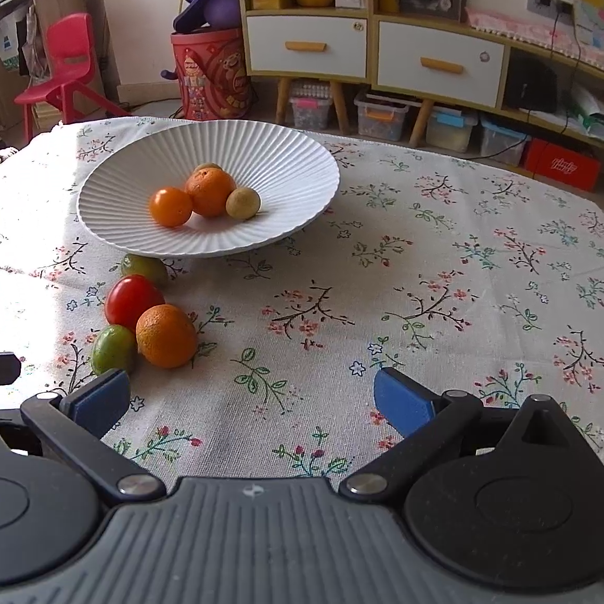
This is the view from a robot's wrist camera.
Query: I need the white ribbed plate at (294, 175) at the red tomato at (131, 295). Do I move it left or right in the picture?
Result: left
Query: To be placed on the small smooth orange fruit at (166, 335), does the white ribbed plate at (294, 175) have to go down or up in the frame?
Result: down
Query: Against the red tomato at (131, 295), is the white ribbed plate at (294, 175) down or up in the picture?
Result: up
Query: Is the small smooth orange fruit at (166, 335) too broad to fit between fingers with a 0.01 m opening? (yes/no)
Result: yes
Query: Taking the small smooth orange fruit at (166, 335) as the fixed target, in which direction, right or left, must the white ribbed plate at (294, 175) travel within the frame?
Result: left
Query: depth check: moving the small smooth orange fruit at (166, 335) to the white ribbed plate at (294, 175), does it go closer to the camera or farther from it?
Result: farther
